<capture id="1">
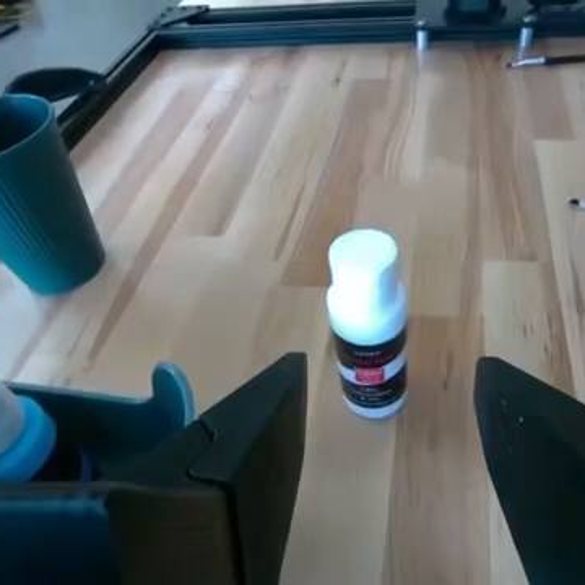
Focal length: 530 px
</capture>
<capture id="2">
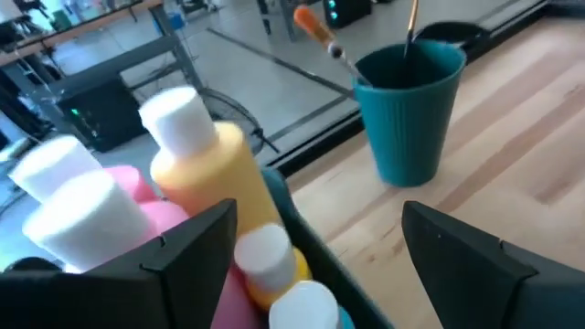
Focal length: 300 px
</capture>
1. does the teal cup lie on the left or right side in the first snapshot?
left
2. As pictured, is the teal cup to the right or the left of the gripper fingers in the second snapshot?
right
